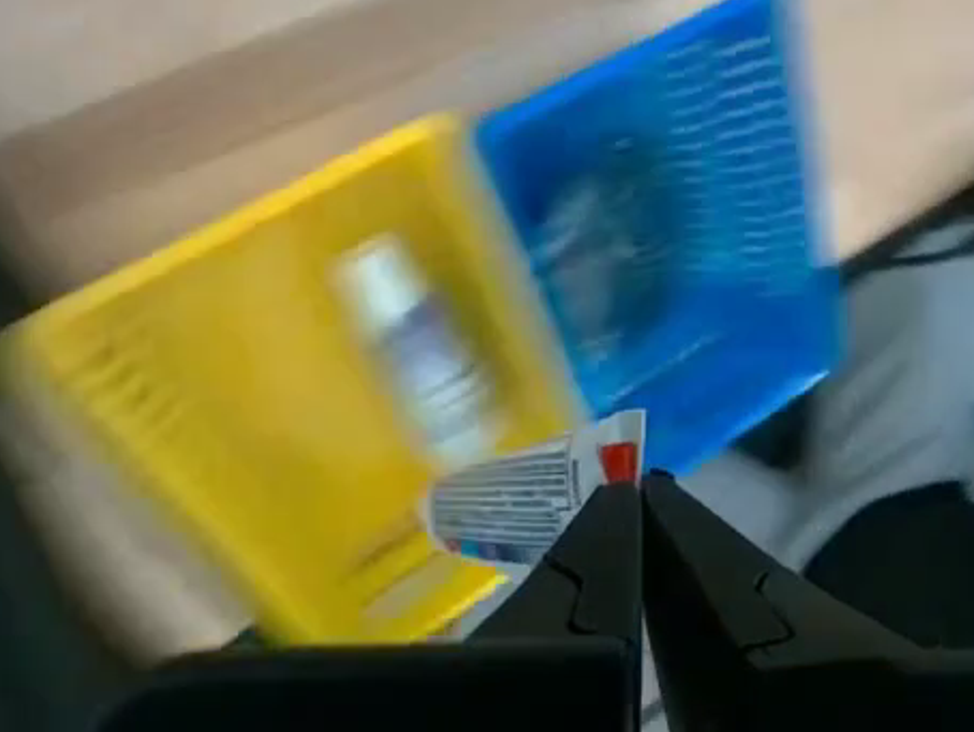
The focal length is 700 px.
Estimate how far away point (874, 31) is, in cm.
30.3
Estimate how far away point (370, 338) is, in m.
0.248
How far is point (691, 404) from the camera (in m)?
0.286
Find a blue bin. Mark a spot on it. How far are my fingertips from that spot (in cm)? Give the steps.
Where the fingertips would meet: at (634, 498), depth ≈ 11.0 cm
Blue bin: at (653, 151), depth ≈ 26.8 cm
Forward = object depth - fingertip depth = 26.8 - 11.0 = 15.8 cm
Right of the fingertips ≈ 2.2 cm
Down from the fingertips ≈ -10.6 cm
Straight-line distance = sqrt(forward^2 + right^2 + down^2) = sqrt(15.8^2 + 2.2^2 + (-10.6)^2) = 19.2 cm
